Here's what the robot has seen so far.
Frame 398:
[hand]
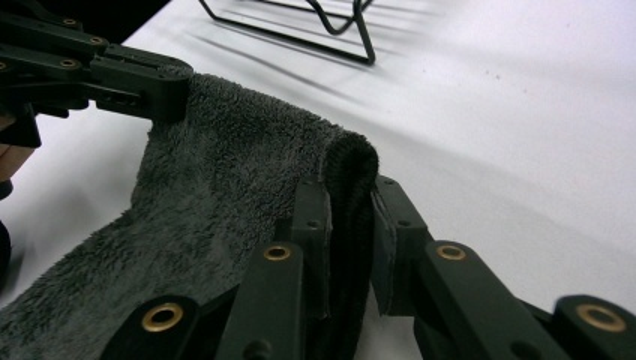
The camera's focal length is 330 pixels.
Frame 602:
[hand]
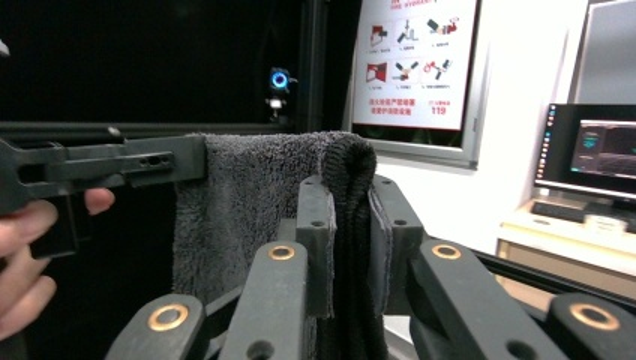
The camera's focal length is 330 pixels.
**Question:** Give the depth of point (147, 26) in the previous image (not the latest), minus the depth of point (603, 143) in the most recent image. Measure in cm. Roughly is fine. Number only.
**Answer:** -88

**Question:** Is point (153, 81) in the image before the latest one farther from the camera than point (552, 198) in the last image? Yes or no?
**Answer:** no

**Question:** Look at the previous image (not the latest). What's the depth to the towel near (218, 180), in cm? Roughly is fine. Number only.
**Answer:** 16

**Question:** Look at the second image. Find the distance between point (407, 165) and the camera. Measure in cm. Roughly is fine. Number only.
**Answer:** 136

